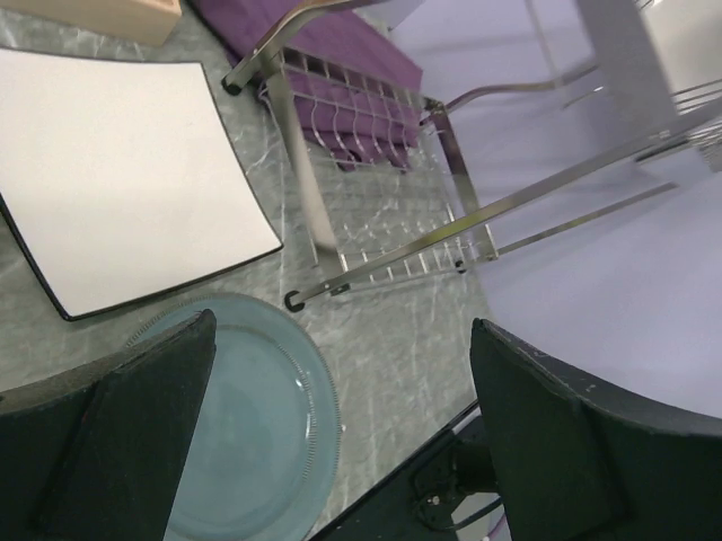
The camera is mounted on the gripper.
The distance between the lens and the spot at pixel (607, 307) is 70.7 cm.
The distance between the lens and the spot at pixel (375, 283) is 58.3 cm.
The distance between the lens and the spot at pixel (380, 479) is 49.5 cm.
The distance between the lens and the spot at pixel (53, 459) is 7.2 cm.
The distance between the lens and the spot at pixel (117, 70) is 39.4 cm.
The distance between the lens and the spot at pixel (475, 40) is 77.8 cm.
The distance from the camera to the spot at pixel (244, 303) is 39.2 cm.
